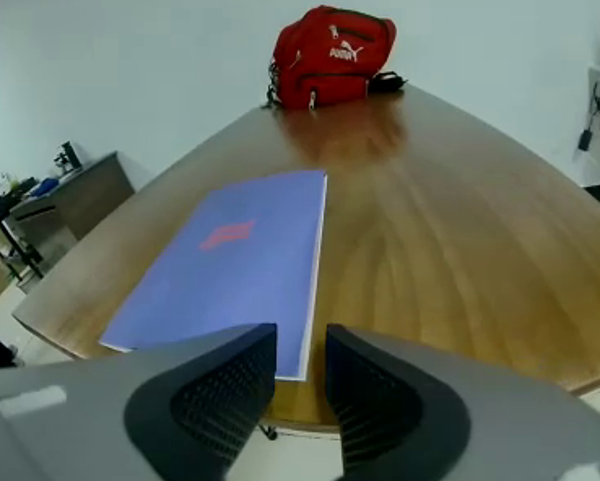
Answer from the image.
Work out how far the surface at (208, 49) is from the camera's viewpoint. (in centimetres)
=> It's 76.5 centimetres away.
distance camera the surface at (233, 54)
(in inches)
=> Close to 30.4 inches.
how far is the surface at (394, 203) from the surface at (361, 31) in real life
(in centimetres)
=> My estimate is 63.8 centimetres.
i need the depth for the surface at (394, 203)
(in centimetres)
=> I'd estimate 19.6 centimetres.
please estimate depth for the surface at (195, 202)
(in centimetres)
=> Roughly 27.1 centimetres from the viewpoint.
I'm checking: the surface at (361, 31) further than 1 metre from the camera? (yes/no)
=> no
